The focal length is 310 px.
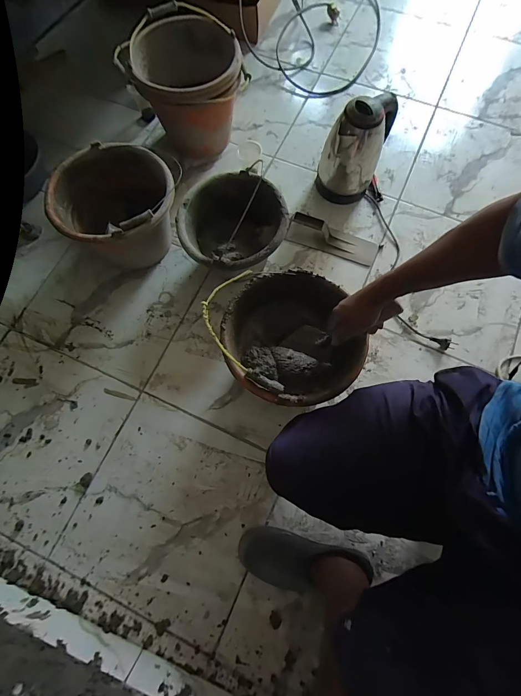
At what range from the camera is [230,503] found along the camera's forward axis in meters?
0.706

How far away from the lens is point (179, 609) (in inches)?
25.67

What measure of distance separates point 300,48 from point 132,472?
1.563m

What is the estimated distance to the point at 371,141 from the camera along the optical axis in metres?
0.868

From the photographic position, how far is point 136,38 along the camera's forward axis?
2.799 feet

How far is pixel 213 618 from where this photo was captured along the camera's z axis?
0.645 m

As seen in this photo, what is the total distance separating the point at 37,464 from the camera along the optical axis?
743 mm

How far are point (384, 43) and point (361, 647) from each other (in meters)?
1.665

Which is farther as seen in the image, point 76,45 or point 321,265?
point 76,45

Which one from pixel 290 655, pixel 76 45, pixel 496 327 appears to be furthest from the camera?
pixel 76 45

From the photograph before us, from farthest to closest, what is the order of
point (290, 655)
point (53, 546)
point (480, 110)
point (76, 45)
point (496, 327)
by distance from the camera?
1. point (76, 45)
2. point (480, 110)
3. point (496, 327)
4. point (53, 546)
5. point (290, 655)

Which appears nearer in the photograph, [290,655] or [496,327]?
[290,655]

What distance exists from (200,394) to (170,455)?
0.511 ft

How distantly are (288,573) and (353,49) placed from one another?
1.637 meters

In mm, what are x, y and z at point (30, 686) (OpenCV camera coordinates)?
(-357, 525, 489)

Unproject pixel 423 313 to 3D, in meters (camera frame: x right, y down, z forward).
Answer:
(0.427, -0.091, 0.825)

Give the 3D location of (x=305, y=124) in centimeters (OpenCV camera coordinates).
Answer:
(15.0, -74.3, 104.8)

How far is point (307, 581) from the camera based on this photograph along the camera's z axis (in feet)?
1.962

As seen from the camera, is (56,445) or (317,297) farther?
(56,445)

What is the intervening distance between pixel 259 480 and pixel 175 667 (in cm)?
37.3

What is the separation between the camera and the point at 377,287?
49.4cm

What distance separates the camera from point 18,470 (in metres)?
0.740

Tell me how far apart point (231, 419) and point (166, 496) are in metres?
0.223
